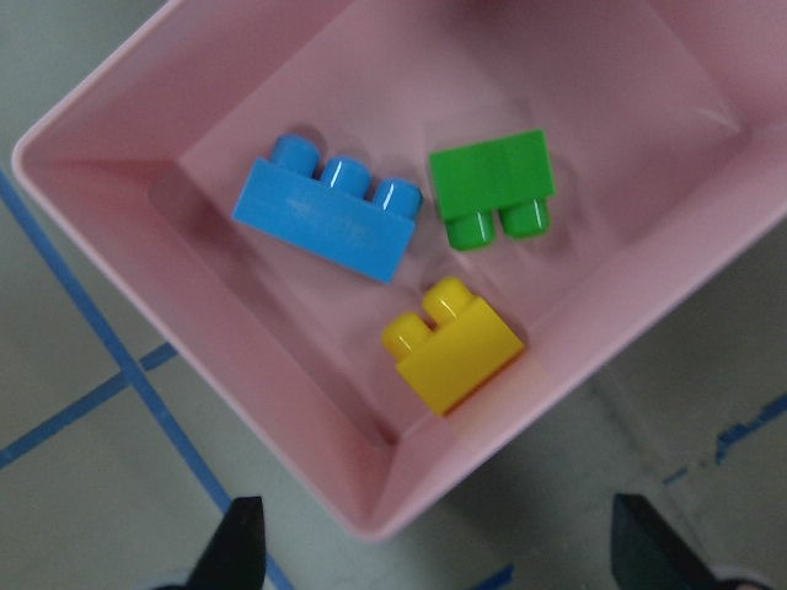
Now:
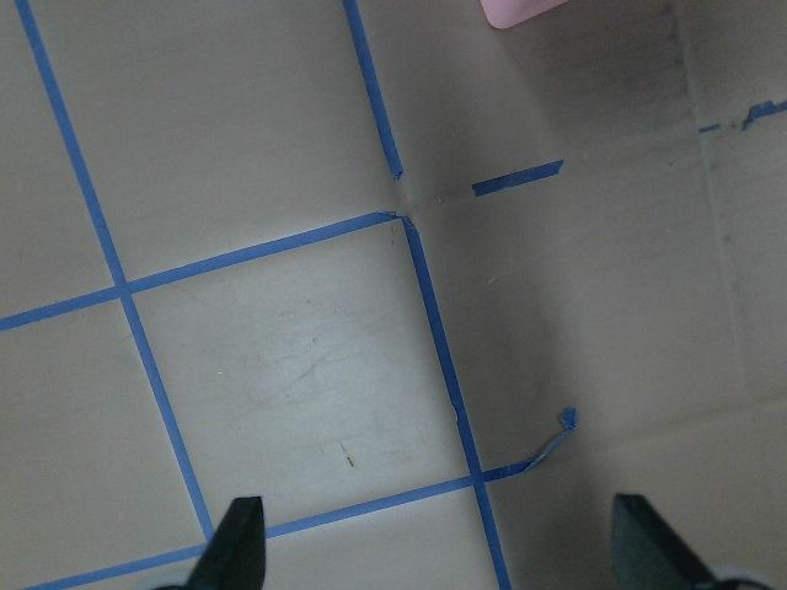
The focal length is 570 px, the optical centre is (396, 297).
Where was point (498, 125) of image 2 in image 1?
[422, 549]
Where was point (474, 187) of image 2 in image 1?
out of view
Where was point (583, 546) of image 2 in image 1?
out of view
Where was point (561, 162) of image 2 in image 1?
[511, 568]
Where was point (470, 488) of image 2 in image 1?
out of view
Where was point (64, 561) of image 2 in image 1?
out of view
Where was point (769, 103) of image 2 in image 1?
[737, 426]
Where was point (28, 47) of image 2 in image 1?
out of view
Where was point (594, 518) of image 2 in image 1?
out of view
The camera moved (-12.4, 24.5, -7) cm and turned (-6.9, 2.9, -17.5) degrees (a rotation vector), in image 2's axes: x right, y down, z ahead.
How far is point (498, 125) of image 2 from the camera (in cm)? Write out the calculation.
Match in image 1: (422, 549)
Lens distortion: small
With the camera's turn undone = (422, 549) rotated by (6.9, -2.9, 17.5) degrees = (329, 464)
Disparity in y = 464 − 125 = 339 px
Pixels from centre = 464 − 297 = 167 px
Depth = (focal length × move down − pixels from centre × move ahead) ÷ disparity = (570 × 24.5 − 167 × (-7)) ÷ 339 = (13965 − (-1169)) ÷ 339 = 15134 ÷ 339 = 44.6 cm
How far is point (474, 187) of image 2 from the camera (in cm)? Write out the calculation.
Match in image 1: out of view, so can't triangulate
Estimated depth ≈ 45.5 cm
